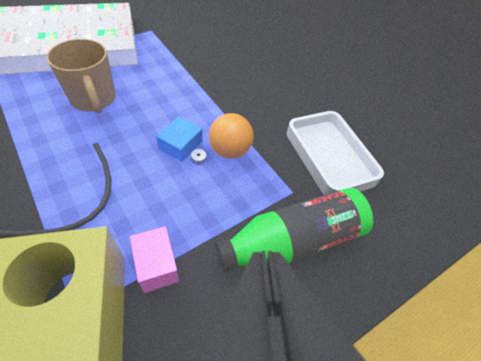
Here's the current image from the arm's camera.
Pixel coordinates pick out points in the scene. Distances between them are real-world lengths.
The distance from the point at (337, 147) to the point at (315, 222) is 16.9 centimeters.
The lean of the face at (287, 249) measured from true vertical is 40 degrees.
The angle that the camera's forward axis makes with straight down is 36 degrees.
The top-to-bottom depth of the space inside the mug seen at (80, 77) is 6.0 centimeters.
